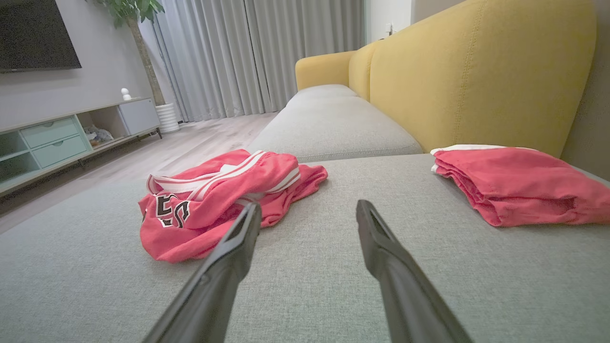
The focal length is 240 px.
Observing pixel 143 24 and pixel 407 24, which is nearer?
pixel 407 24

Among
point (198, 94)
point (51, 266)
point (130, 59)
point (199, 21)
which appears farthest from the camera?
point (198, 94)

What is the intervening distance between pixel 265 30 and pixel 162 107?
175.7 centimetres

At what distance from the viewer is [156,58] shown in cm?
334.4

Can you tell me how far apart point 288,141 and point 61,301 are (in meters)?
0.599

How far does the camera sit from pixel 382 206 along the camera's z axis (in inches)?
11.79

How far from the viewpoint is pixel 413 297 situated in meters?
0.064

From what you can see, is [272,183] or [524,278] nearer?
[524,278]

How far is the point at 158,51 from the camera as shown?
341.1 centimetres

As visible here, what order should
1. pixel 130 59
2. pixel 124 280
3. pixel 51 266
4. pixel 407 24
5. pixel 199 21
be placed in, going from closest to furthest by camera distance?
pixel 124 280, pixel 51 266, pixel 407 24, pixel 130 59, pixel 199 21

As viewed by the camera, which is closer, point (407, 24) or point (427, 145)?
point (427, 145)

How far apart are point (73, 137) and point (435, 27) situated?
101.20 inches

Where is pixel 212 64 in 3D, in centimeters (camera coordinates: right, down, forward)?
(-139.1, -189.9, 347.7)

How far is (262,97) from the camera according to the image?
3673 mm

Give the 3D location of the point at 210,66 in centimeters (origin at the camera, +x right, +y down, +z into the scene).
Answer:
(-142.7, -186.7, 349.6)

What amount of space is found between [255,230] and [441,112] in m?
0.663

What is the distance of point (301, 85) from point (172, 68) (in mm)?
2196

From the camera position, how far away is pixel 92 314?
218 mm

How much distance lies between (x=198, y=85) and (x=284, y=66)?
1.384m

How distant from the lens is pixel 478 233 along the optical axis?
0.242 m

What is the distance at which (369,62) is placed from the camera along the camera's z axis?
1509 millimetres

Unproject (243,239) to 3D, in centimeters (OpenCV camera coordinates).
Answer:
(-2.2, 1.7, 8.4)

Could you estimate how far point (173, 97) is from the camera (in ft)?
12.126
